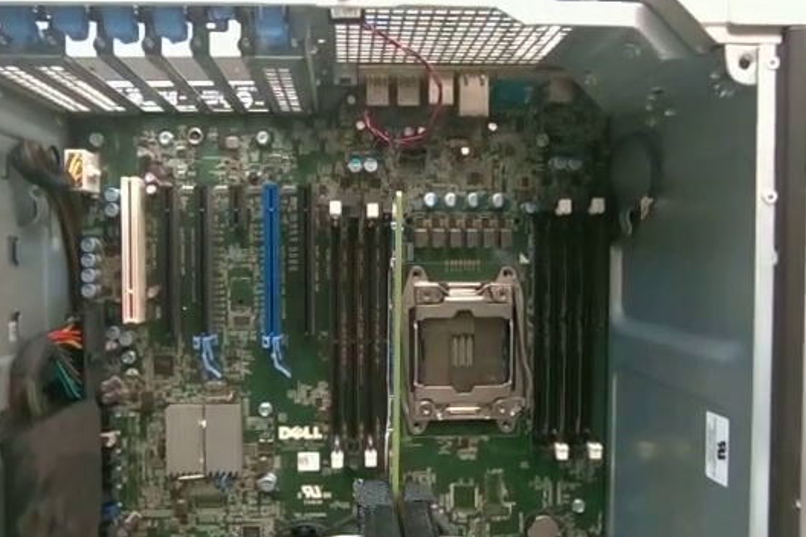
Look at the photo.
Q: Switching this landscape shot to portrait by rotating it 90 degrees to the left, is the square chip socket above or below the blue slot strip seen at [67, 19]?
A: above
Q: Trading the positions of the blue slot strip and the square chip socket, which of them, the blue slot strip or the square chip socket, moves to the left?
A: the square chip socket
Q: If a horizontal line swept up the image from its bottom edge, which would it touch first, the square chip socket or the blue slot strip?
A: the square chip socket
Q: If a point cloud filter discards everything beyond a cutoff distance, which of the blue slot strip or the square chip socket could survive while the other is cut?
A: the blue slot strip
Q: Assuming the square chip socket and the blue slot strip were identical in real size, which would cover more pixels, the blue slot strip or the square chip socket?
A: the blue slot strip
